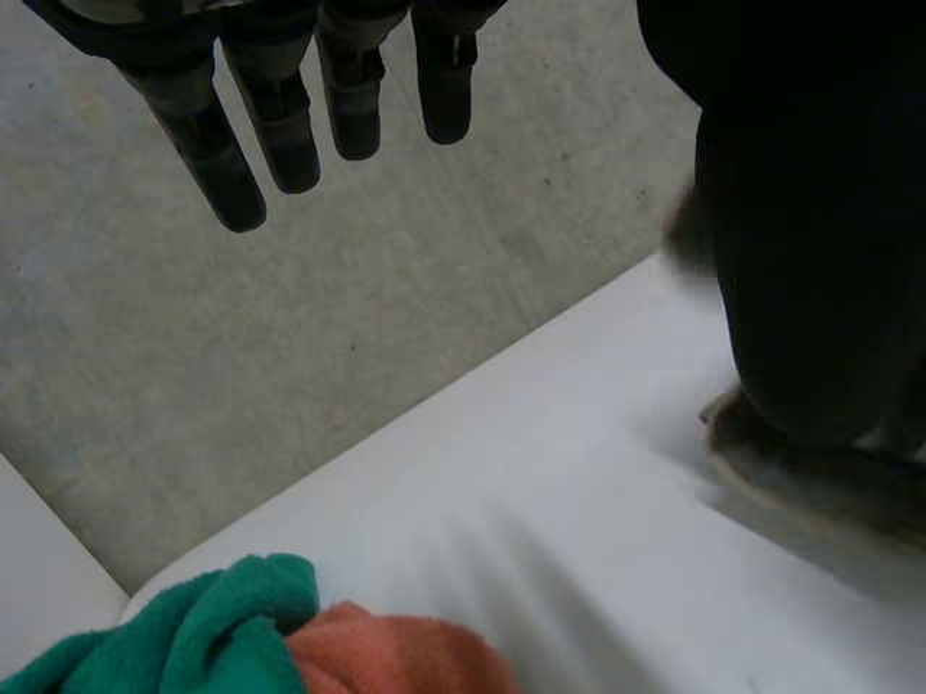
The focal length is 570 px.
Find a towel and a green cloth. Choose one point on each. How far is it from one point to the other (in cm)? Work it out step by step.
Towel: at (349, 651), depth ~ 25.9 cm
Green cloth: at (207, 636), depth ~ 26.8 cm
Offset in the image plane ~ 7.0 cm
Depth offset = 26.8 - 25.9 = 0.9 cm
Total distance = sqrt(offset in the image plane**2 + depth offset**2) = sqrt(7.0**2 + 0.9**2) = 7.1 cm
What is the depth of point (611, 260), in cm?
73.7
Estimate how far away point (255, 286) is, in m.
0.626
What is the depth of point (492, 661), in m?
0.252
